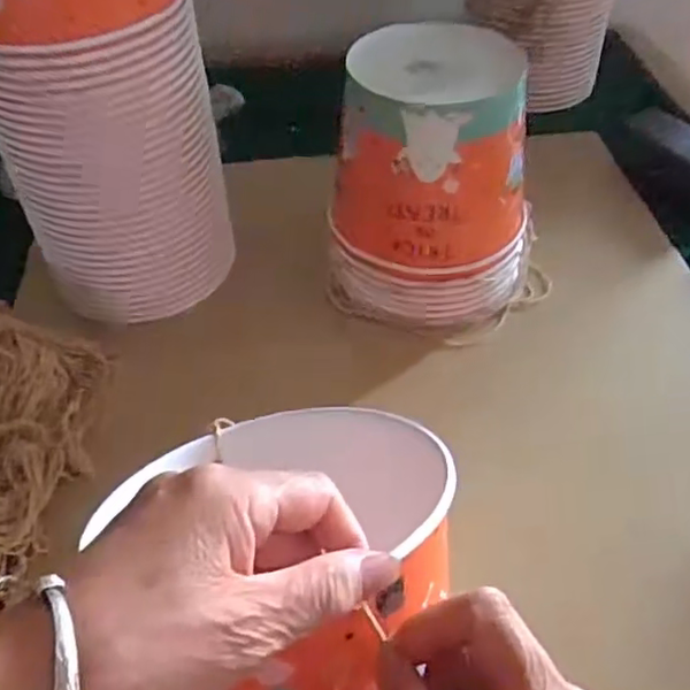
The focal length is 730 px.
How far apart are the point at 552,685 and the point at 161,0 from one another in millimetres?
461

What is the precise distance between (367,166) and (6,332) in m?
0.299

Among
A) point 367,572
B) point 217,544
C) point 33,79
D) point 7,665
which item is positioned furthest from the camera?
point 33,79

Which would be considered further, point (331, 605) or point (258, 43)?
point (258, 43)

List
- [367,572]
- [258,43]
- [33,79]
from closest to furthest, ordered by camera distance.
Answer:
[367,572] → [33,79] → [258,43]

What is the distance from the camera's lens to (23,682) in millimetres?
193

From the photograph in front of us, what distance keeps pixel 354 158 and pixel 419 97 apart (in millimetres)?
71

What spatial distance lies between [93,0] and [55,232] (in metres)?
0.196

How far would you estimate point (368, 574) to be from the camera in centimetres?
25.3

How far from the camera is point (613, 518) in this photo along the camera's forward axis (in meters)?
0.525

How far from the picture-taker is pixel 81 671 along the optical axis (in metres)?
0.196

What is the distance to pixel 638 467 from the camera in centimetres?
52.0

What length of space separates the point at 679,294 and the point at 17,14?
1.759ft

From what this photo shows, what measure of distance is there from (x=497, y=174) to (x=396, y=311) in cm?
13.6

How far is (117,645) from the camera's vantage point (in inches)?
7.93

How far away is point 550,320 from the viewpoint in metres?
0.613

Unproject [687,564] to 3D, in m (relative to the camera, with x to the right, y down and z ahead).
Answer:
(0.227, 0.145, 0.483)

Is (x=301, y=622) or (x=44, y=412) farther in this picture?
(x=44, y=412)

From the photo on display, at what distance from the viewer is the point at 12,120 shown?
51.9 cm

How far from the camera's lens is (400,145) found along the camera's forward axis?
0.514 metres

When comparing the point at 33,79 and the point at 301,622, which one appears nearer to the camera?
the point at 301,622

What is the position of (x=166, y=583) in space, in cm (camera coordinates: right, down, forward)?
(-5.2, 7.0, 21.4)

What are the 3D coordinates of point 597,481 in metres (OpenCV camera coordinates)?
(0.187, 0.101, 0.539)
